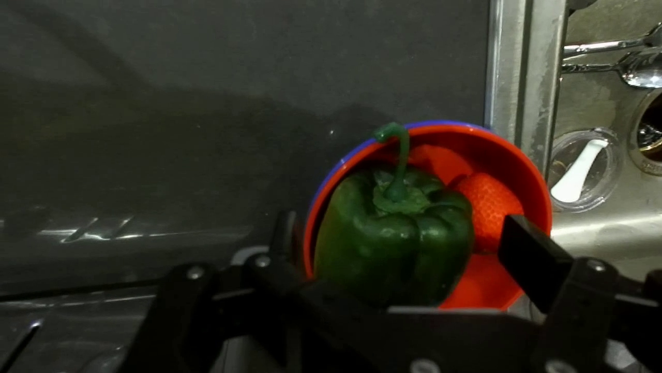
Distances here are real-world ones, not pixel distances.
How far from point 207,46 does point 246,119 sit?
4.6 cm

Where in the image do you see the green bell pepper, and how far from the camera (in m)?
(393,233), 0.169 m

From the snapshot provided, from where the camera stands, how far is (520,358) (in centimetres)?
8.1

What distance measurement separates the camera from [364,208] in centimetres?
18.1

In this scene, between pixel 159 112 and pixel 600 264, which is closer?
pixel 600 264

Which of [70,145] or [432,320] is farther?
[70,145]

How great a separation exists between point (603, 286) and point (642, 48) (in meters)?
0.379

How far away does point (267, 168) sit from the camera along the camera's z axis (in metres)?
0.245

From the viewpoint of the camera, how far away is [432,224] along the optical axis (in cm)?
17.3

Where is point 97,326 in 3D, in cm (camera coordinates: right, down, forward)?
(-13.0, 7.7, 21.1)

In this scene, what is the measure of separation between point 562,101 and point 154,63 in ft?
1.190

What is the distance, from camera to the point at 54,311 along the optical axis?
22.5cm

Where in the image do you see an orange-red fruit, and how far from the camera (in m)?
(489, 207), 0.205 m

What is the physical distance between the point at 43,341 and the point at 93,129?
121mm

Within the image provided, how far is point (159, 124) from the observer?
0.230m

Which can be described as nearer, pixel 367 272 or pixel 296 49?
pixel 367 272

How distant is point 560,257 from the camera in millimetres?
126

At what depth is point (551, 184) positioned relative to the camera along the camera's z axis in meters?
0.392

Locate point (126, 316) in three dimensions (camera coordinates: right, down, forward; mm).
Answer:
(-116, 73, 215)
